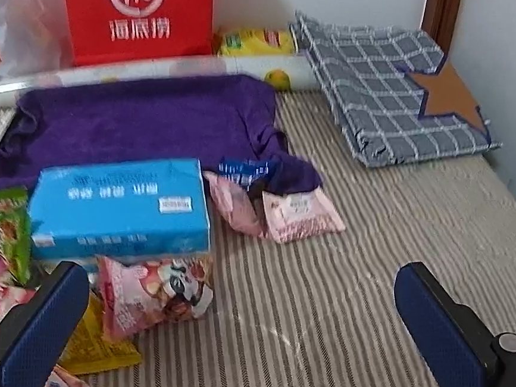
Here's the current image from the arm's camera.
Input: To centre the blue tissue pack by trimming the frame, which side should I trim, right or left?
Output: Right
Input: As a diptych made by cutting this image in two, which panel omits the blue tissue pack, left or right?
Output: Right
